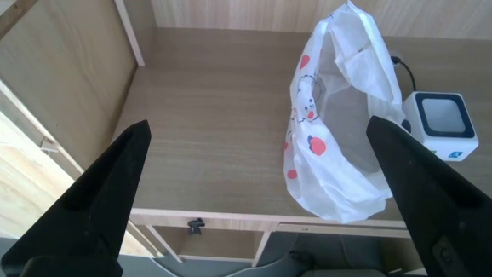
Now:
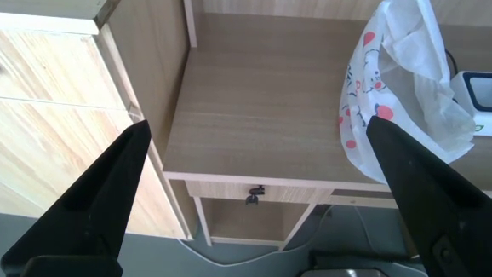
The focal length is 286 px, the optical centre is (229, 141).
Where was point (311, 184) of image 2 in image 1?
[249, 217]
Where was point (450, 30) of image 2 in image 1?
[414, 43]
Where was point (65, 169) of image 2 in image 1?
[3, 197]
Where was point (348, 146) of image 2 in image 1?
[289, 176]
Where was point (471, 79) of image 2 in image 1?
[424, 101]
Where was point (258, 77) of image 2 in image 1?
[206, 97]
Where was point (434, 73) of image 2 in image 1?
[386, 94]
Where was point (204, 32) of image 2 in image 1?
[155, 49]
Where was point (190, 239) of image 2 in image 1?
[160, 256]
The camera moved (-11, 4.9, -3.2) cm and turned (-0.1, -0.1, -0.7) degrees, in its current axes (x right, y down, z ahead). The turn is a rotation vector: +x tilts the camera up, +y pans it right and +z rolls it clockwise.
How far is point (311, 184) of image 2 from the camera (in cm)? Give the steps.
Match in image 1: (249, 217)
Lens distortion: small
Corrected for the turn = (249, 217) rotated by (0.1, 0.1, 0.7) degrees = (249, 217)
Parallax in x = 249 − 311 = -62 px
Pixels from centre = 249 − 229 = 20 px
Depth = (focal length × move right − pixels from centre × move ahead) / parallax = (286 × (-11) − 20 × (-3.2)) / (-62) = (-3146 − (-64)) / (-62) = -3082 / (-62) = 49.7 cm
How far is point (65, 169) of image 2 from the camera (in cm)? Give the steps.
Match in image 1: (3, 197)
Lens distortion: small
Corrected for the turn = (3, 197) rotated by (0.1, 0.1, 0.7) degrees = (3, 194)
Parallax in x = 3 − 65 = -62 px
Pixels from centre = 3 − 229 = -226 px
Depth = (focal length × move right − pixels from centre × move ahead) / parallax = (286 × (-11) − (-226) × (-3.2)) / (-62) = (-3146 − 723.2) / (-62) = -3869.2 / (-62) = 62.4 cm
